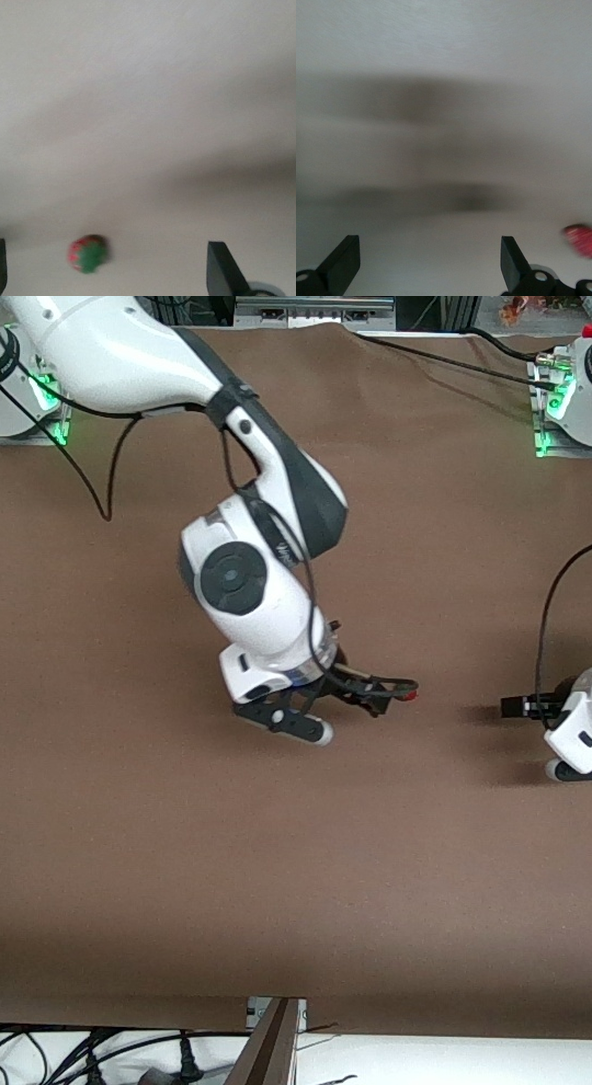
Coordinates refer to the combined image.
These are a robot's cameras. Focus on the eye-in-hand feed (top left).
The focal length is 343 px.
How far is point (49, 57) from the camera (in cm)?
28.2
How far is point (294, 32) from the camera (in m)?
0.221
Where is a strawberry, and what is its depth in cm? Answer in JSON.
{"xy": [87, 253], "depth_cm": 30.1}
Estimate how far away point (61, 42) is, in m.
0.275
